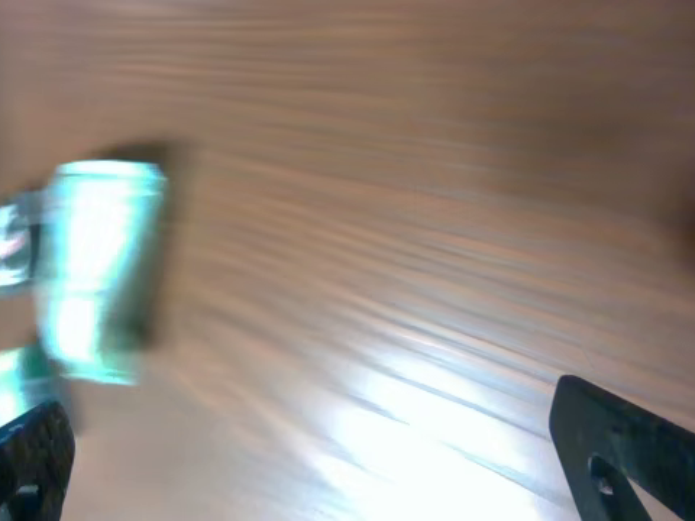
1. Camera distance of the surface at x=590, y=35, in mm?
137 millimetres.
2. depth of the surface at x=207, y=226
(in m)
0.227 metres.
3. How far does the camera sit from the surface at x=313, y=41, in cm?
18.7 centimetres.
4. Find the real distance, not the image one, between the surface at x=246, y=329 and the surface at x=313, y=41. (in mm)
128 millimetres.
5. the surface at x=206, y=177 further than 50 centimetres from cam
Nope.
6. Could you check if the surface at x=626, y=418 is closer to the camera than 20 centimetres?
Yep.
